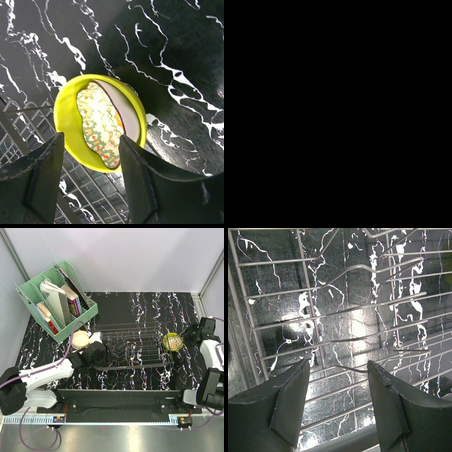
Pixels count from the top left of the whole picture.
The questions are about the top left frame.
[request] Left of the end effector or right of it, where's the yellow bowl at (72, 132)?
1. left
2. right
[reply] 1.
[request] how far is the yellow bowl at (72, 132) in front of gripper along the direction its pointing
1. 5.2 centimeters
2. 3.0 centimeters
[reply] 1.
